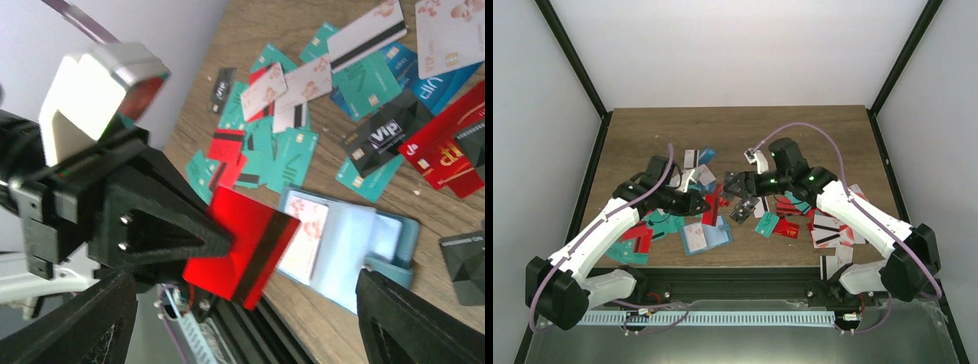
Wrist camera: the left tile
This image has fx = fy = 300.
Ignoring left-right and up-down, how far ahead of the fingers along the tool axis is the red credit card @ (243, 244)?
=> 7.7 centimetres
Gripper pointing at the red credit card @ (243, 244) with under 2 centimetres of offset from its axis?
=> No
